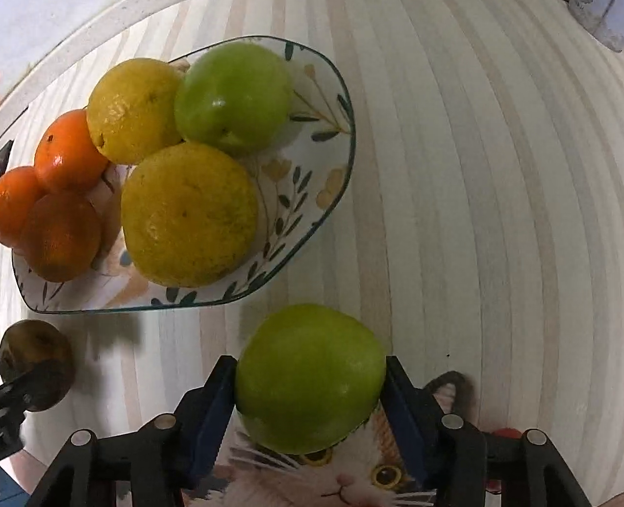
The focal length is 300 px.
| estimated 3D distance, the striped bench located at (506, 197) to the green apple located at (310, 376) | 130 millimetres |
| measured depth of the green apple located at (310, 376) | 89 millimetres |
| farther of the point at (239, 65) and the point at (207, 350) | The point at (207, 350) |
| depth reading for the striped bench located at (506, 197) | 132 millimetres |
| camera range gap the floral plate located at (334, 114) over the point at (311, 448) | 35 millimetres |
| foreground pick, the point at (265, 376) vs the point at (380, 203) | The point at (265, 376) |
| the point at (517, 186) depth | 132 millimetres |
| camera range to the point at (524, 175) | 132 millimetres |
